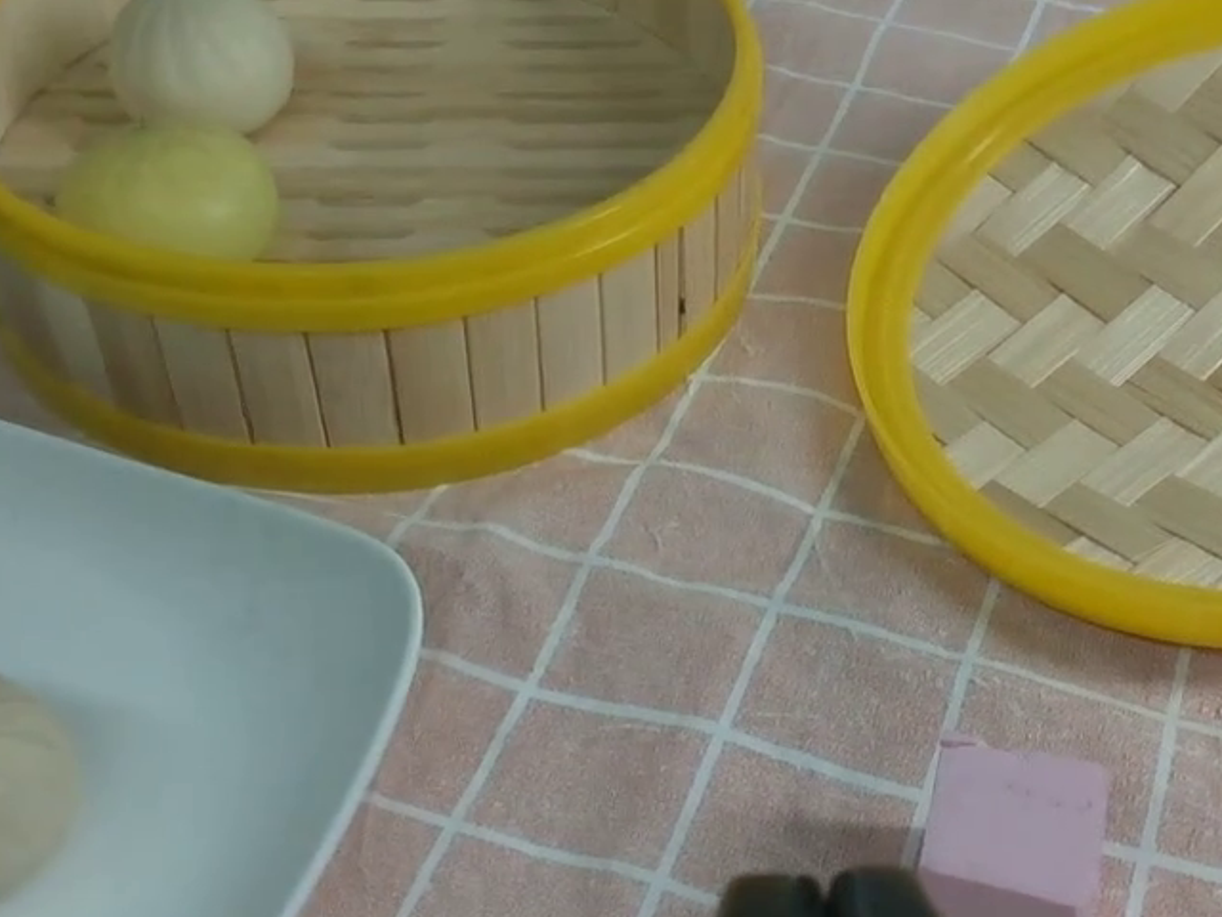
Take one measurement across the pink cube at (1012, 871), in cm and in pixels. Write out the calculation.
True size ≈ 3.4 cm
Opposite edges: (921, 853), (1098, 888)
Size in the image = √((1098 - 921)² + (888 - 853)²) = 180 px
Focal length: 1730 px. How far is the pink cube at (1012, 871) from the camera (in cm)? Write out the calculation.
Depth = focal length · true size / size in the image = 1730 · 3.4 / 180 = 32.7 cm
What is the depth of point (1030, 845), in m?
0.33
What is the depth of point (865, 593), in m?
0.42
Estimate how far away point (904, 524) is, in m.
0.44
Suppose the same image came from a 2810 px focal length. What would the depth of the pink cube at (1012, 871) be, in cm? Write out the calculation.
Depth = focal length · true size / size in the image = 2810 · 3.4 / 180 = 53.1 cm
